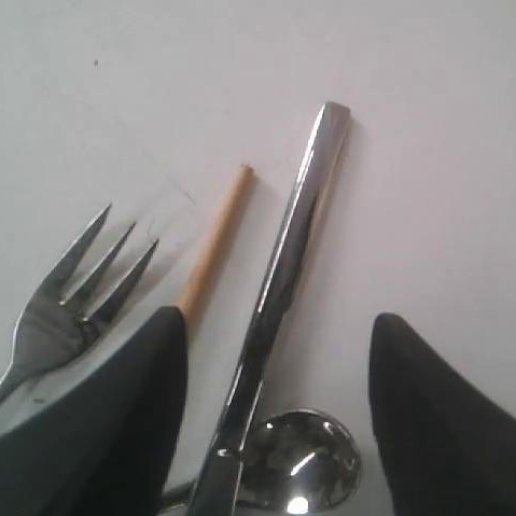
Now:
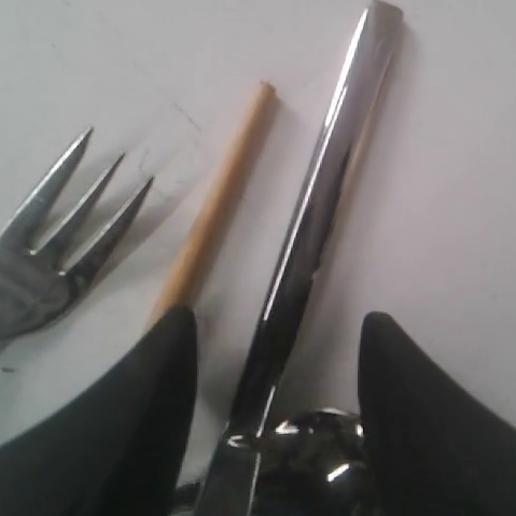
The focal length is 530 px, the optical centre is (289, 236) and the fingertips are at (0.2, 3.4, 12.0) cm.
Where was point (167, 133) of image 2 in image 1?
[168, 205]
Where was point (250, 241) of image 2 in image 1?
[236, 289]
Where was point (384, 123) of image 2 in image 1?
[340, 194]
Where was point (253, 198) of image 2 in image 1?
[238, 255]
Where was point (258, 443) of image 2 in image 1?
[240, 454]
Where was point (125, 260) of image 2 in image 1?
[136, 306]
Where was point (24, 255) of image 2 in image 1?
[55, 304]
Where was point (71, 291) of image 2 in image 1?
[93, 333]
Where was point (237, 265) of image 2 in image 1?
[226, 308]
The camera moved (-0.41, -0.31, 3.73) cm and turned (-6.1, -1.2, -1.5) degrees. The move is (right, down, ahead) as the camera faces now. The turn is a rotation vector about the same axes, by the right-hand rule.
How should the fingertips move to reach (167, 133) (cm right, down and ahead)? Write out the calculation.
Same point in image 1: (168, 205)
Lens distortion: small
With the camera's turn undone = (168, 205) rotated by (6.1, 1.2, 1.5) degrees = (180, 145)
Parallax in x = 180 - 167 = 13 px
Pixels from centre = 180 - 289 = -109 px
Depth = (focal length · move right - pixels from centre · move ahead) / parallax = (530 · (-0.41) - (-109) · 3.73) / 13 = (-217.3 - (-406.57)) / 13 = 189.27 / 13 = 14.6 cm
Right of the camera = (x - centre x) · depth / focal length = (167 - 289) · 14.6 / 530 = -3.4 cm
Down from the camera = (y - centre y) · depth / focal length = (133 - 236) · 14.6 / 530 = -2.8 cm
From the fingertips = (right, down, depth) - fingertips = (-3.4, -2.8, 14.6) - (0.2, 3.4, 12.0) = (-3.6, -6.2, 2.6) cm
Would closing now pinch that exact spot? no
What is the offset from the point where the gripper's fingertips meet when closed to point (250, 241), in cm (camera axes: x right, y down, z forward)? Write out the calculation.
Same point in image 1: (236, 289)
Lens distortion: small
With the camera's turn undone = (236, 289) rotated by (6.1, 1.2, 1.5) degrees = (247, 231)
Parallax in y = 231 - 241 = -10 px
Pixels from centre = 231 - 236 = -5 px
Depth = (focal length · move down - pixels from centre · move ahead) / parallax = (530 · (-0.31) - (-5) · 3.73) / (-10) = (-164.3 - (-18.65)) / (-10) = -145.65 / (-10) = 14.6 cm
Right of the camera = (x - centre x) · depth / focal length = (250 - 289) · 14.6 / 530 = -1.1 cm
Down from the camera = (y - centre y) · depth / focal length = (241 - 236) · 14.6 / 530 = 0.1 cm
From the fingertips = (right, down, depth) - fingertips = (-1.1, 0.1, 14.6) - (0.2, 3.4, 12.0) = (-1.3, -3.3, 2.6) cm
Would closing now pinch that exact spot? no
